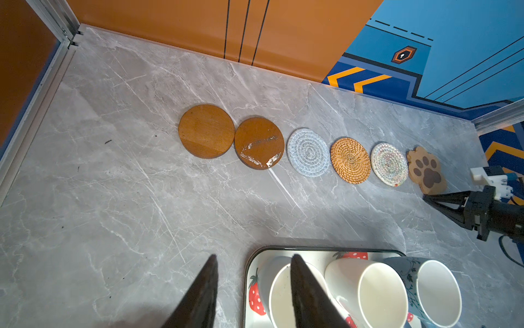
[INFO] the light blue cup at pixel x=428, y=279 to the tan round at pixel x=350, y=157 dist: 24 cm.
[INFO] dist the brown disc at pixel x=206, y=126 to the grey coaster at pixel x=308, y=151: 23 cm.
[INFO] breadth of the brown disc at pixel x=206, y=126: 11 cm.
